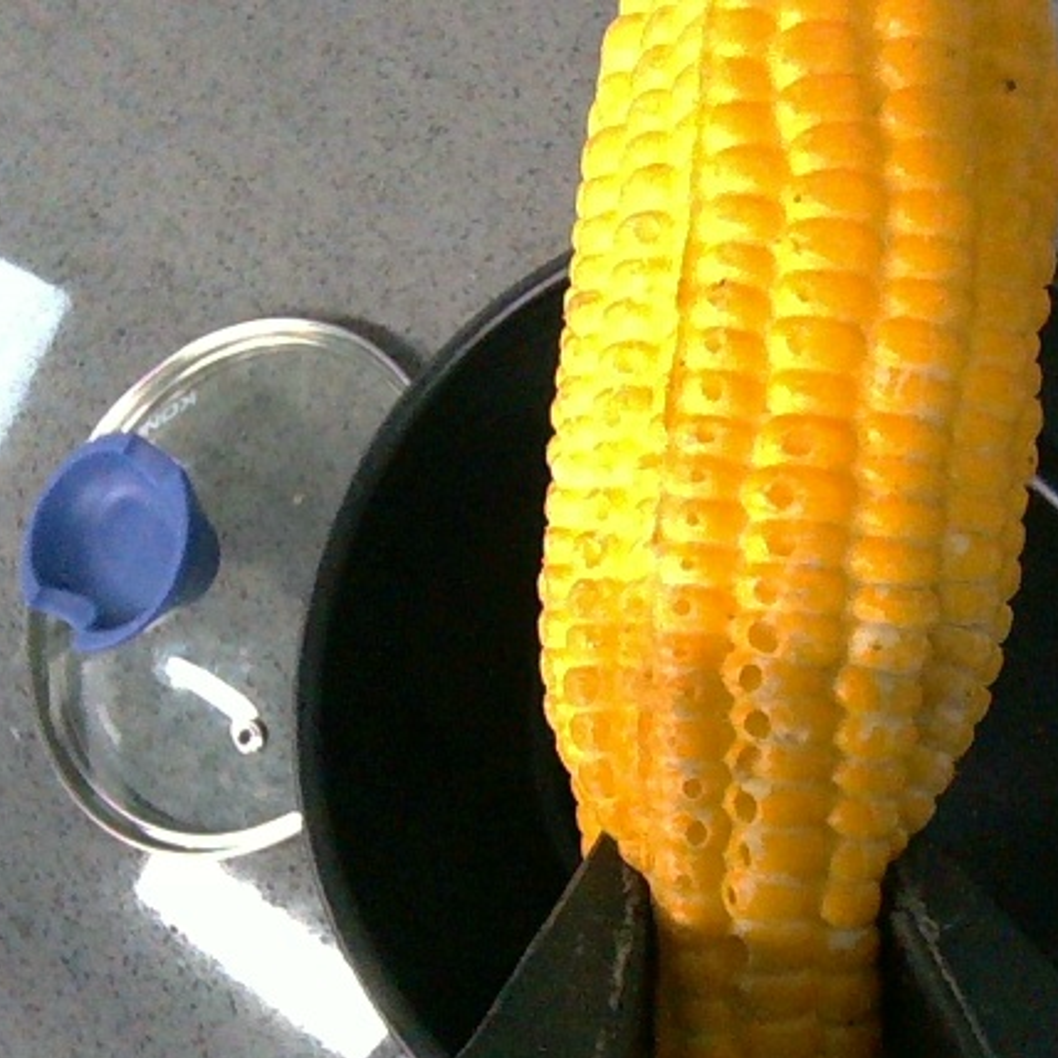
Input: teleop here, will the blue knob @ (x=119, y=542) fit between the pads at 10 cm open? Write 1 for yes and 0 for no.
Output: 1
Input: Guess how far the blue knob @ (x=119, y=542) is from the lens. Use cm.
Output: 24.3
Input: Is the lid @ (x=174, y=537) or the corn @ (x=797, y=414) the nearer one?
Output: corn
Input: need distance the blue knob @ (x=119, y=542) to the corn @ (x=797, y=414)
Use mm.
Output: 219
